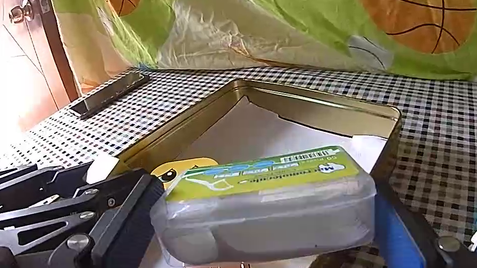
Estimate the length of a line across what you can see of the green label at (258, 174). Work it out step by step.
Actual size ≈ 6.9 cm
Edge pixels: (172, 188), (353, 159)
Apparent size = √((353 - 172)² + (188 - 159)²) = 183 px
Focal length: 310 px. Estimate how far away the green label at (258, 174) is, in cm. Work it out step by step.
Distance = focal length × actual size / apparent size = 310 × 6.9 / 183 = 11.7 cm
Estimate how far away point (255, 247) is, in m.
0.095
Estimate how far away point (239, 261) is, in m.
0.098
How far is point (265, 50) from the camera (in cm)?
48.4
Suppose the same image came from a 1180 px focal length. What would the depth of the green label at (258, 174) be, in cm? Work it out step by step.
Distance = focal length × actual size / apparent size = 1180 × 6.9 / 183 = 44.5 cm
